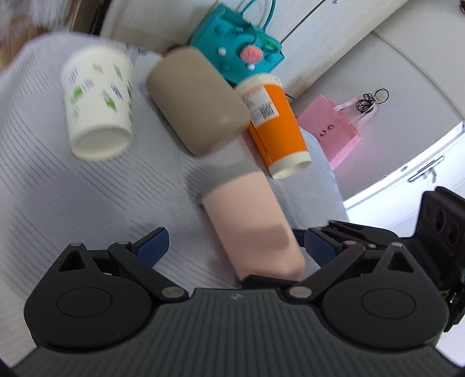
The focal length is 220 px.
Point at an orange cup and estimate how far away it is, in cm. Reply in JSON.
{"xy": [273, 127], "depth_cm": 26.3}
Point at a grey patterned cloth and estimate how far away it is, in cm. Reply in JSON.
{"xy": [58, 199], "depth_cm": 11.7}
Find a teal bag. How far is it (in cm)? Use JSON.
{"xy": [239, 49], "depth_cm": 59.4}
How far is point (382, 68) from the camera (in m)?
0.746
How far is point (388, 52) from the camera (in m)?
0.713
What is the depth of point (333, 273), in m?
0.067
